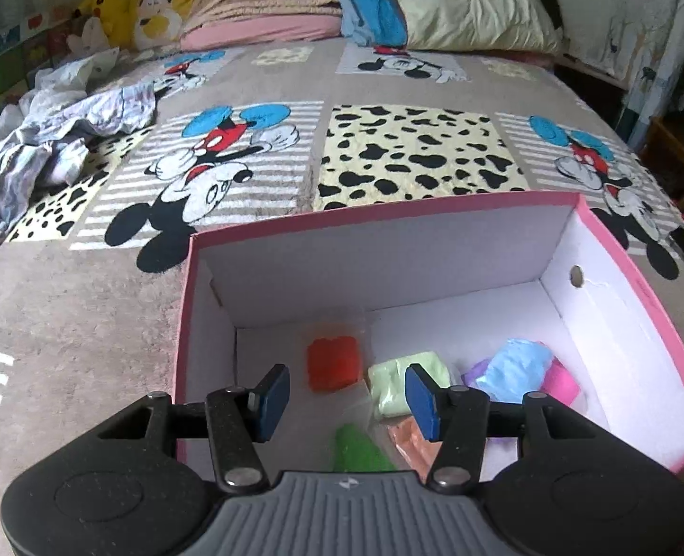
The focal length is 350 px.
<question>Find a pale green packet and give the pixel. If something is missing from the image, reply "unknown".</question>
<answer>(x=388, y=382)</answer>
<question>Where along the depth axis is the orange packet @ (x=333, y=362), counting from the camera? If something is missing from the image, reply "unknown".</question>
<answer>about 9.6 inches</answer>
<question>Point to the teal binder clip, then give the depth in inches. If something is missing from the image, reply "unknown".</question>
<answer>unknown</answer>
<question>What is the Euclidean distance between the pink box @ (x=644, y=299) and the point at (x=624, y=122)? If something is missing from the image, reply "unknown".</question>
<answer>about 62.4 inches</answer>
